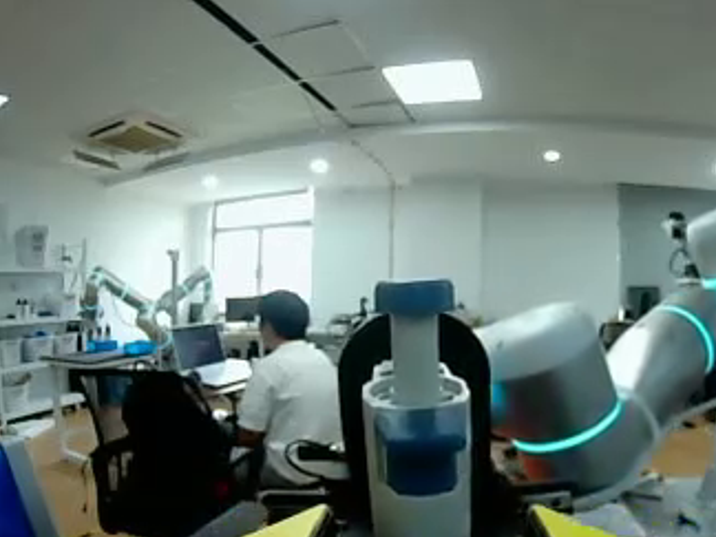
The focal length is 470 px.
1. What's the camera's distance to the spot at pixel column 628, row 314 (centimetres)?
approximately 460 cm
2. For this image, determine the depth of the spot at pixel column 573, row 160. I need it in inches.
approximately 167 in
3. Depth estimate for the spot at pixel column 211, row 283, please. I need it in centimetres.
approximately 355 cm
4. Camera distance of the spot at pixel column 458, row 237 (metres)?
approximately 5.23 m
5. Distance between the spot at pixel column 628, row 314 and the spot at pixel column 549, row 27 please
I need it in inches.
approximately 142 in
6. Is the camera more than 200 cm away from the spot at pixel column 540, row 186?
yes
